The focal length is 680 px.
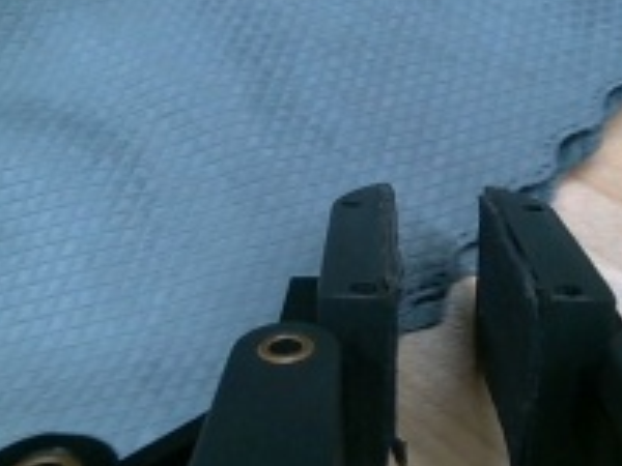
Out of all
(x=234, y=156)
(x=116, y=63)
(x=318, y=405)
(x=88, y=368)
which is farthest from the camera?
(x=116, y=63)

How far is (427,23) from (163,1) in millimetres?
55

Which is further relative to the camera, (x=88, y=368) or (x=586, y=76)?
(x=586, y=76)

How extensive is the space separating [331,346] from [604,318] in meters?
0.029

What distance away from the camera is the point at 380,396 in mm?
73

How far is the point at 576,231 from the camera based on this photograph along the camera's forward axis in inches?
4.45

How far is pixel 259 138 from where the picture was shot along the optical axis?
119mm

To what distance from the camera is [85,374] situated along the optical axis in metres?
0.096

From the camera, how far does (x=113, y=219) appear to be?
12.2 cm

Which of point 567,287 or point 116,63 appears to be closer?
point 567,287

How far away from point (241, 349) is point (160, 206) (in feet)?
0.178

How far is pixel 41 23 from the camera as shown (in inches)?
5.66

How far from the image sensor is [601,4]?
0.130 meters

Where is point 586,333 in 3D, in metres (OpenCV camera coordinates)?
(0.029, 0.011, 0.069)

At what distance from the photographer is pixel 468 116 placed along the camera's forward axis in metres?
0.121

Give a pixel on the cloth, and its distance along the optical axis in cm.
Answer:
[110,116], 13.2 cm

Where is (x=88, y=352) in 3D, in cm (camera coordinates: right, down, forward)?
(-3.1, 1.7, 9.8)
